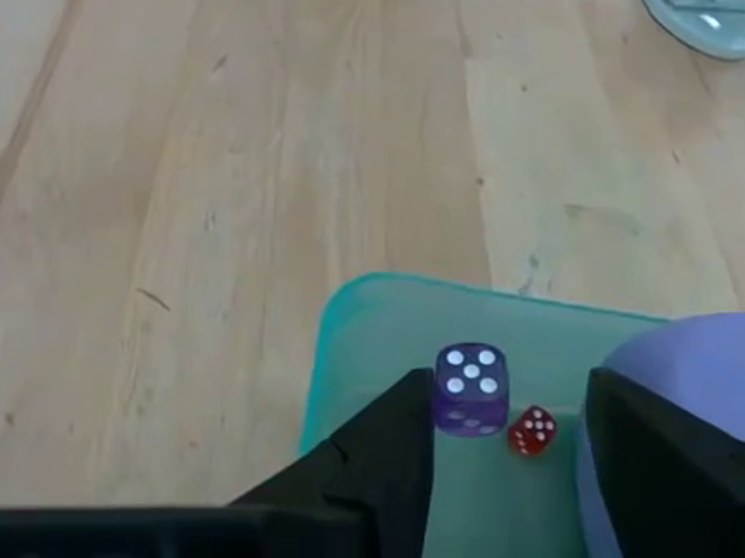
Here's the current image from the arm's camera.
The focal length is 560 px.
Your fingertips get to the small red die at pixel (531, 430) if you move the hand 16 millimetres to the right, 59 millimetres down and 71 millimetres forward.
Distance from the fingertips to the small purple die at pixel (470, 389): 12 millimetres.
